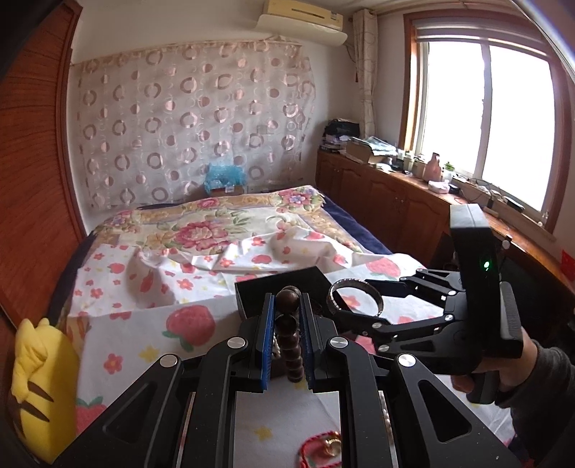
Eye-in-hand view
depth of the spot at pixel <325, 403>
I'd say 20.8 centimetres.
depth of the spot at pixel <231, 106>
I'd say 164.0 centimetres.
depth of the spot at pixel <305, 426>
I'd say 18.3 centimetres.
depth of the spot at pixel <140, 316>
I'd say 28.6 centimetres.
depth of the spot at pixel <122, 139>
I'd say 134.8 centimetres.
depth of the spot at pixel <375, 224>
I'd say 168.7 centimetres.
